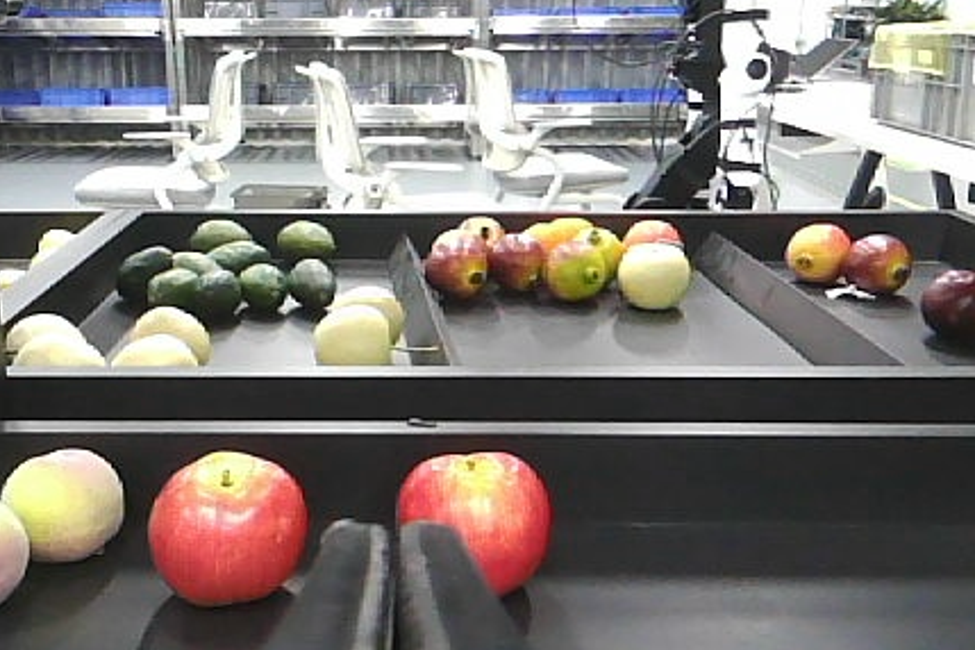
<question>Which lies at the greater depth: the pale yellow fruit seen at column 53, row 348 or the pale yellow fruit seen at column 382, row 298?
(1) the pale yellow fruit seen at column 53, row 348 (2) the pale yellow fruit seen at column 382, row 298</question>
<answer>2</answer>
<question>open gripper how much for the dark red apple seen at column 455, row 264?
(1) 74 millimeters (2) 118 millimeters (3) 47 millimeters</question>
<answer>1</answer>
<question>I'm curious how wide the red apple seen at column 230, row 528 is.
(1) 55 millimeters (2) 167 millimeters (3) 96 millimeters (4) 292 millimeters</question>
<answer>3</answer>
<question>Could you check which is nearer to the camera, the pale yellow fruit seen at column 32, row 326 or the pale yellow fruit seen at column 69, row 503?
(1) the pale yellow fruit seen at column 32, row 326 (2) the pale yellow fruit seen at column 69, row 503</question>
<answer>2</answer>
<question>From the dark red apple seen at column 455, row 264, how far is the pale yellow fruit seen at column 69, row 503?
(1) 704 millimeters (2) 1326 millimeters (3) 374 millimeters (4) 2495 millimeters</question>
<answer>1</answer>
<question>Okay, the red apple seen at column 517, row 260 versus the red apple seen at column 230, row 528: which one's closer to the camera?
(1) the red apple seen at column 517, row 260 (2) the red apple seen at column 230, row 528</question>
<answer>2</answer>
